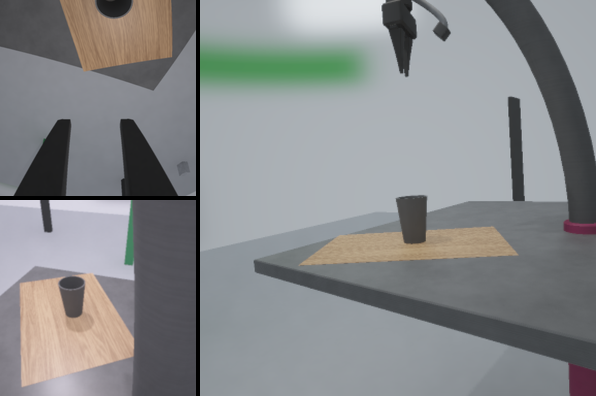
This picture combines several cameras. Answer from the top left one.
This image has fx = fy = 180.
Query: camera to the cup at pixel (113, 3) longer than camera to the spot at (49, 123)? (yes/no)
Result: No
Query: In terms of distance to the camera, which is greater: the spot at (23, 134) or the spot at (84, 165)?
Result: The spot at (84, 165) is deeper.
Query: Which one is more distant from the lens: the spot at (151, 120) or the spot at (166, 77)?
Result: Looks like the spot at (151, 120).
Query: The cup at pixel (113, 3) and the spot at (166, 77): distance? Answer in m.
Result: Around 1.25 m, point to point.
